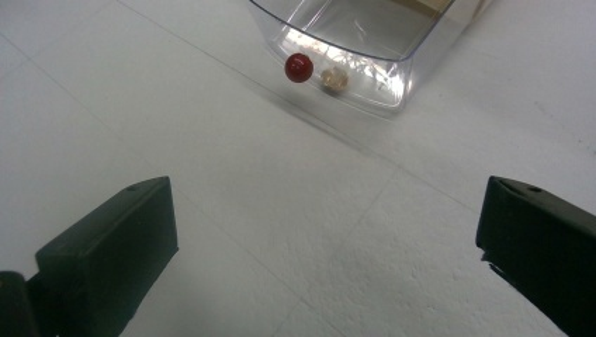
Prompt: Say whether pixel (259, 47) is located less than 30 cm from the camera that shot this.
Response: Yes

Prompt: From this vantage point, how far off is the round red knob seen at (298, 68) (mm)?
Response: 179 mm

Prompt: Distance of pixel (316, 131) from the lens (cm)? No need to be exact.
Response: 20 cm

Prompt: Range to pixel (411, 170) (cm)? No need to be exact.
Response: 18 cm

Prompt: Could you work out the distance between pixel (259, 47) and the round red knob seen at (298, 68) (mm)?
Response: 73 mm

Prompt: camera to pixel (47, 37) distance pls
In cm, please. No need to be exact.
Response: 27 cm

